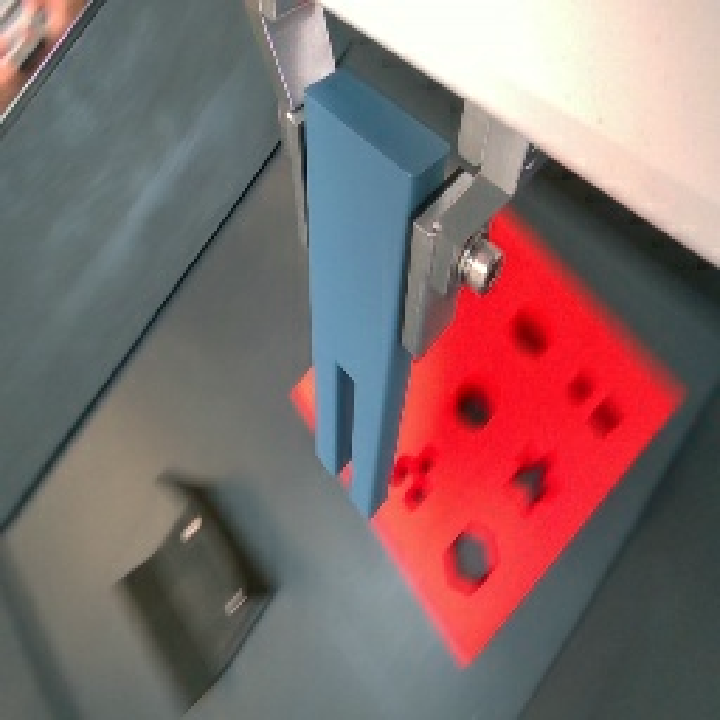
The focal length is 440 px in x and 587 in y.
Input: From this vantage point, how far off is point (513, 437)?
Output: Around 365 millimetres.
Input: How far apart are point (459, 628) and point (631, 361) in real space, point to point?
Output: Around 214 millimetres.
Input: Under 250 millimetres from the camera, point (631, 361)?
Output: No.
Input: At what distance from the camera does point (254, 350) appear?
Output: Around 499 millimetres.
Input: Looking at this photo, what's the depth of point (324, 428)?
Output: Around 212 millimetres.
